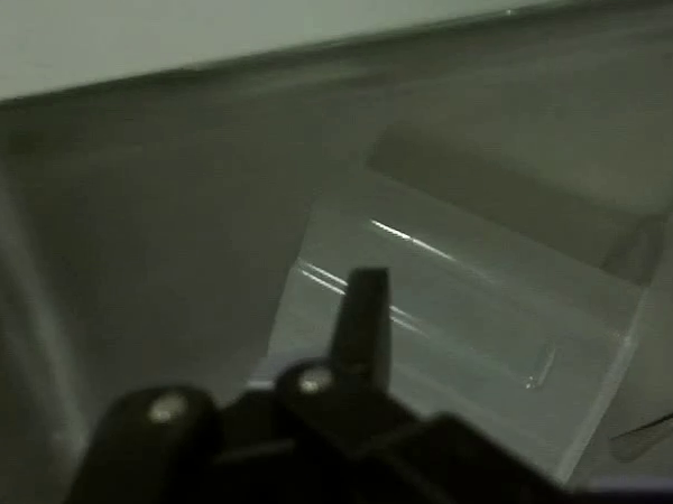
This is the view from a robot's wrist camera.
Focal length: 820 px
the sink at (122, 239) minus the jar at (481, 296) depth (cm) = 18.5
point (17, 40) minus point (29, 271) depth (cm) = -24.4
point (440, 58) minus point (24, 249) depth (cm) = -18.6
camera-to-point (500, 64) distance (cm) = 47.3
